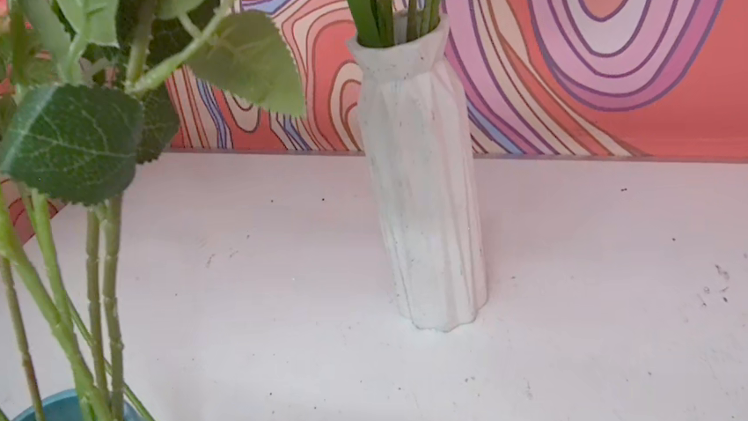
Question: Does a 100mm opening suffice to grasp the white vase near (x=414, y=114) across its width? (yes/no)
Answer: yes

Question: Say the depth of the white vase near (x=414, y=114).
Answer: The depth is 410mm.

